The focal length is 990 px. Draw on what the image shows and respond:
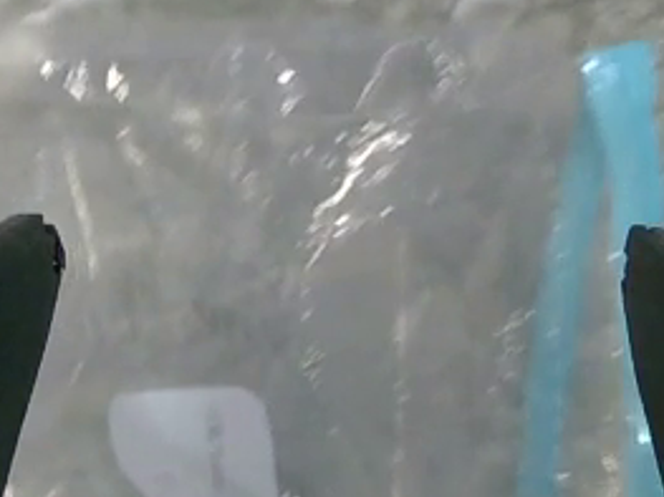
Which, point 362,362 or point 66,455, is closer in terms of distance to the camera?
point 66,455

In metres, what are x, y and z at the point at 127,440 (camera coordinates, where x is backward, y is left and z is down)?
(-0.283, 0.056, 0.052)

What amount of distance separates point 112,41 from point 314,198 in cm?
7.3

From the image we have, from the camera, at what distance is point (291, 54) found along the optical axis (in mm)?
290

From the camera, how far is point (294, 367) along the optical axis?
0.966 feet

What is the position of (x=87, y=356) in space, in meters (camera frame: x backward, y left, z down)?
(-0.280, 0.067, 0.029)

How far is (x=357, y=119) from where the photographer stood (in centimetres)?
29.6

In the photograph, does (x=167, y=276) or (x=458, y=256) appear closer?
(x=167, y=276)

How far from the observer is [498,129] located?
0.31m

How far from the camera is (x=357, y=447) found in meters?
0.30

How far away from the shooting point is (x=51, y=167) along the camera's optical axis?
0.900ft

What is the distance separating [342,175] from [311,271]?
3.0cm

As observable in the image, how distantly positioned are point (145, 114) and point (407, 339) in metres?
0.10

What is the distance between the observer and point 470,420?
309 mm

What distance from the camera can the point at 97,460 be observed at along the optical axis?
0.28 m

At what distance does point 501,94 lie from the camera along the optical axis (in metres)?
0.31

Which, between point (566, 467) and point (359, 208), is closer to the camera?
point (359, 208)

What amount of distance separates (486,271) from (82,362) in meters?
0.12

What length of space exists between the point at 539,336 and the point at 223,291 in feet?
0.33

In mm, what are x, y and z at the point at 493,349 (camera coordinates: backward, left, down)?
(-310, -50, 31)

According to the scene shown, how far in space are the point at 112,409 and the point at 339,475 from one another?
0.07m
